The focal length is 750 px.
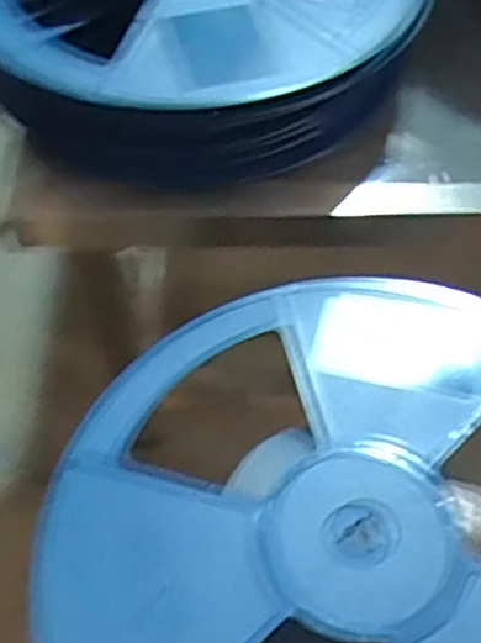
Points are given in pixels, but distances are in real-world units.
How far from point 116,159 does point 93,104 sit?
4.8cm

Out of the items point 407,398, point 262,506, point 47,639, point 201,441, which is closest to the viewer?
point 47,639

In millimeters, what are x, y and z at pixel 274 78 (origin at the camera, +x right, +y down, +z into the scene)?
(20, -146, 447)

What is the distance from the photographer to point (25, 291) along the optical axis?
0.964 meters

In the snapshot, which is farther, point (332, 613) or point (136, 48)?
point (136, 48)

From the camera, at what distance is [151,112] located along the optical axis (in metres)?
0.440

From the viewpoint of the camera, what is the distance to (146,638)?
13.92 inches

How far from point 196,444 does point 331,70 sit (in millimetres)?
524

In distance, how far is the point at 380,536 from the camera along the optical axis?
381 mm

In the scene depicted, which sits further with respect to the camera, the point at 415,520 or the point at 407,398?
the point at 407,398

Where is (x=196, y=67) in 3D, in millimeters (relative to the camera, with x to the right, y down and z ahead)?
(-27, -155, 454)

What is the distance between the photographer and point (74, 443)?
0.419m

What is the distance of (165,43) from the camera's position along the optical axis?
0.461 metres

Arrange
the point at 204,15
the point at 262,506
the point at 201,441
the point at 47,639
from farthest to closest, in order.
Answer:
the point at 201,441, the point at 204,15, the point at 262,506, the point at 47,639

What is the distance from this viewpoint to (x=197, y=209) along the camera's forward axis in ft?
1.608

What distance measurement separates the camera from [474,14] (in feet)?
2.028

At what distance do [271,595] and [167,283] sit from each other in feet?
1.632

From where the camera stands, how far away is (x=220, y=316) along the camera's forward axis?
467 millimetres

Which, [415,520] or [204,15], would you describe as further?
[204,15]

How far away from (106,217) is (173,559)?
0.230m

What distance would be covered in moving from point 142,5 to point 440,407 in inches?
12.68

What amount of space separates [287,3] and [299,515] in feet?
1.087

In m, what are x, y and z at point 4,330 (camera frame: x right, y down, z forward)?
(-0.301, 0.011, 0.949)
